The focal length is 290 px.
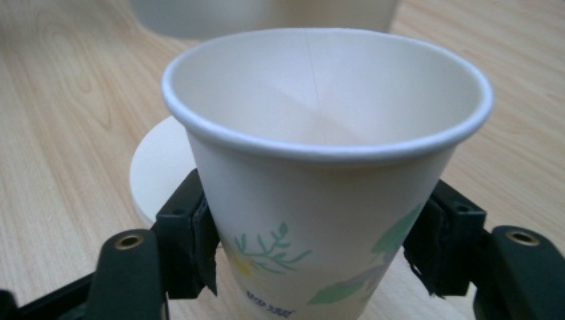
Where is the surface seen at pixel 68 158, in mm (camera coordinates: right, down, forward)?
(-141, -1, 190)

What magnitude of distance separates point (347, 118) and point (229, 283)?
103 mm

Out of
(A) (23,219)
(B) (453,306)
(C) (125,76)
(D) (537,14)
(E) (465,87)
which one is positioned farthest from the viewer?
(D) (537,14)

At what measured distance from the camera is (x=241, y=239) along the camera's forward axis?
0.064 m

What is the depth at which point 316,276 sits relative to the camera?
64mm

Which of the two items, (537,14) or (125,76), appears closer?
(125,76)

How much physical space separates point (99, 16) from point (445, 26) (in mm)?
356

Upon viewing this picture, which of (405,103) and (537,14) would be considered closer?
(405,103)

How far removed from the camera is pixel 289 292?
0.231 ft

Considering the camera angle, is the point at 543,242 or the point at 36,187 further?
the point at 36,187

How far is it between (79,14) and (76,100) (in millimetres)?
139

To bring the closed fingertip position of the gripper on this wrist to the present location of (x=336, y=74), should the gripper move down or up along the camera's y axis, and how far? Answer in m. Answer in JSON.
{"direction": "up", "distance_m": 0.033}

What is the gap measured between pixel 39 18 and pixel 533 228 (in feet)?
1.473

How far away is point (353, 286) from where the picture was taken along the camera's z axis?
0.070m

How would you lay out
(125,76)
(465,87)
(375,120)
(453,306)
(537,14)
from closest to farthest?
(465,87) < (375,120) < (453,306) < (125,76) < (537,14)

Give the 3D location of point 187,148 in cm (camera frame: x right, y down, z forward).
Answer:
(-6.0, -0.7, 18.2)

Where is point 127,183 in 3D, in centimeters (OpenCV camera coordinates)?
(-9.6, 1.5, 17.9)

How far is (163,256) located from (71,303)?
0.019 meters

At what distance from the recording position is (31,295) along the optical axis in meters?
0.141

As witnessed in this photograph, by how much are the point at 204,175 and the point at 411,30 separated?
0.303m

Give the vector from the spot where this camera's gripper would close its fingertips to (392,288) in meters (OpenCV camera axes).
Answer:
(0.047, 0.059, 0.034)

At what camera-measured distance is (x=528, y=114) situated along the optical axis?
222 millimetres

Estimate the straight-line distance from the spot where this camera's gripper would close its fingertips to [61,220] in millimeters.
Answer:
147

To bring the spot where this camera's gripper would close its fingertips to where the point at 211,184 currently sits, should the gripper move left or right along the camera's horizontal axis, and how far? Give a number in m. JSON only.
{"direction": "left", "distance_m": 0.023}

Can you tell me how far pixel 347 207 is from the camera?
0.049m

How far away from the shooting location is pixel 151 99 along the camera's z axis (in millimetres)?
224

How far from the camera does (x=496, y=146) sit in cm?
20.3
